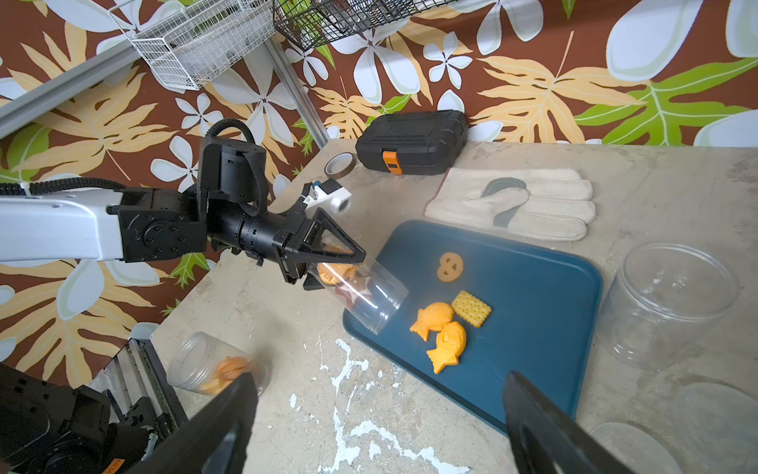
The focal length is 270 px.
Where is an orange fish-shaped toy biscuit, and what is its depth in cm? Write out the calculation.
Position in the image: (438, 313)
Edges: (416, 332), (447, 304)
Apparent size = sqrt((447 - 416)^2 + (332 - 304)^2) = 42 px
True size ≈ 5.6 cm
Distance = focal length * true size / apparent size = 270 * 5.6 / 42 = 36.0 cm
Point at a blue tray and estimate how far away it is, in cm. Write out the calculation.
Position in the image: (541, 287)
Edges: (451, 399), (489, 235)
Apparent size = sqrt((489 - 451)^2 + (399 - 235)^2) = 168 px
True size ≈ 22.1 cm
Distance = focal length * true size / apparent size = 270 * 22.1 / 168 = 35.5 cm
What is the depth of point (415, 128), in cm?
58.3
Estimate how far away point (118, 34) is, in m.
0.51
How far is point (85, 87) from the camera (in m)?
0.48
